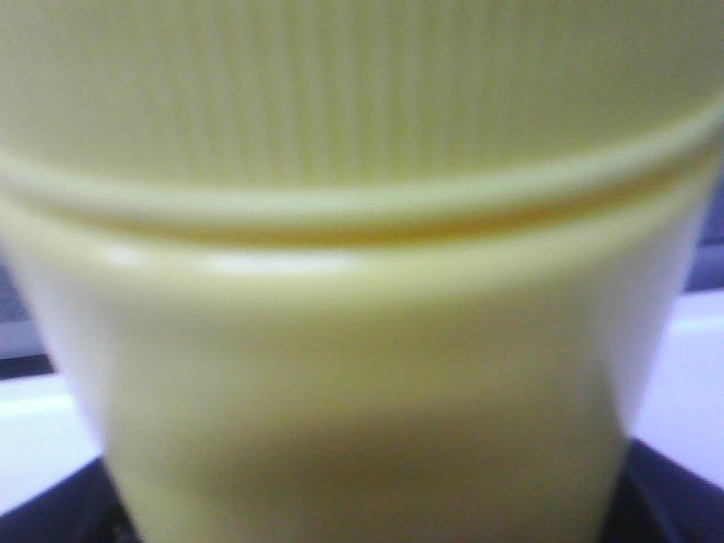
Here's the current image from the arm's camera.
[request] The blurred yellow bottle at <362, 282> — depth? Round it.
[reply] I'd say 8 cm.
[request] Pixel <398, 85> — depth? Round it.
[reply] I'd say 8 cm.
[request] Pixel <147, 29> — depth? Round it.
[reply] I'd say 13 cm.
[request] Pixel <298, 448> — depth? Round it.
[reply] I'd say 8 cm.
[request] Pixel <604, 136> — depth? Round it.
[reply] I'd say 20 cm.
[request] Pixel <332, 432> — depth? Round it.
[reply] I'd say 9 cm.
